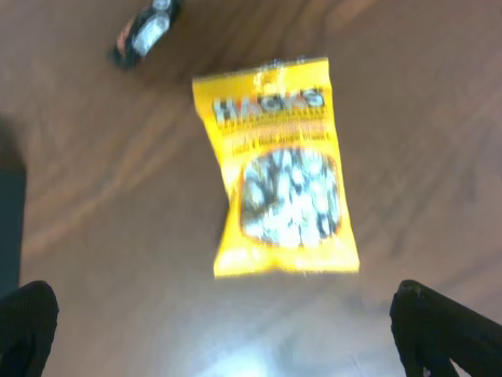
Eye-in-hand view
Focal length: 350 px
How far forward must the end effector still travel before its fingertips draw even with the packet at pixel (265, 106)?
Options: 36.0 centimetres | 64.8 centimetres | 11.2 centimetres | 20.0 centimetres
20.0 centimetres
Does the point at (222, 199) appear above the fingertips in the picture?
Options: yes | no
yes
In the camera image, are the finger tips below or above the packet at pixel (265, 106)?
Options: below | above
below
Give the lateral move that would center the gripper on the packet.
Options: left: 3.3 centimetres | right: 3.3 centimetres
right: 3.3 centimetres
